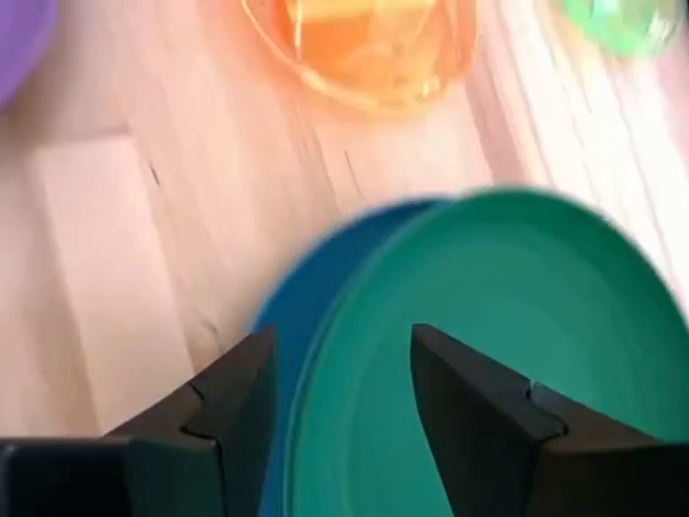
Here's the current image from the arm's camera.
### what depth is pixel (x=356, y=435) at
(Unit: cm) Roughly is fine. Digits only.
21

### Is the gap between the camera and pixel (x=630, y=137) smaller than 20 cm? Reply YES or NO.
NO

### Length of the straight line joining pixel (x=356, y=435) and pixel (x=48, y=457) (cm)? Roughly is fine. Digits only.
19

